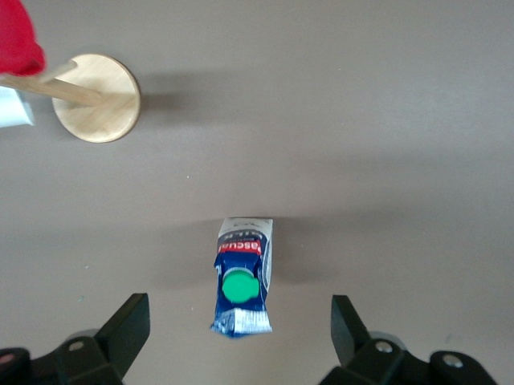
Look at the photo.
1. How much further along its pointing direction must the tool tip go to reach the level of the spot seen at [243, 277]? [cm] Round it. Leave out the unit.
14
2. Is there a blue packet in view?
Yes, there is one.
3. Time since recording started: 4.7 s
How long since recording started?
It has been 4.7 s since recording started.
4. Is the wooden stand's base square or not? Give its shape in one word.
Round
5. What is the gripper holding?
Nothing, it's empty.
